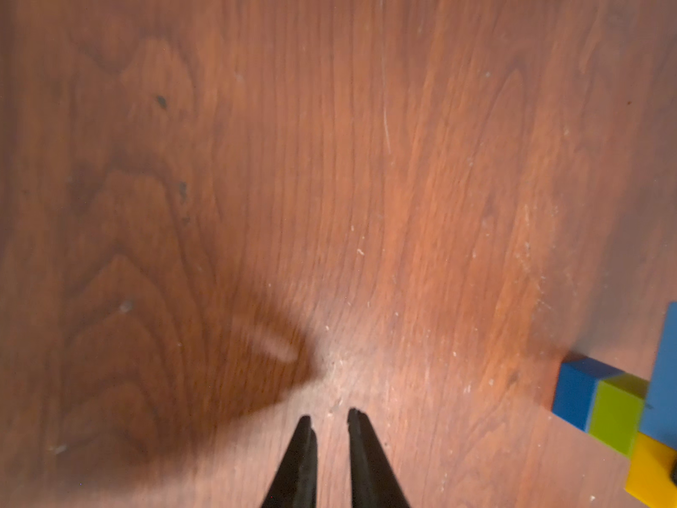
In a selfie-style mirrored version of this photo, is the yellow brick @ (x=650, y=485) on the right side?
no
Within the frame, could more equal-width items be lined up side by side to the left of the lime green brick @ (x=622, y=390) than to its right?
yes
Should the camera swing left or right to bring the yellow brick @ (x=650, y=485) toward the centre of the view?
right
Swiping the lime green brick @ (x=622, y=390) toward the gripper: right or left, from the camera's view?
left
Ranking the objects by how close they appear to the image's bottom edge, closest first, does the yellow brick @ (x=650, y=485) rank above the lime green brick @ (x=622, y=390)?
yes
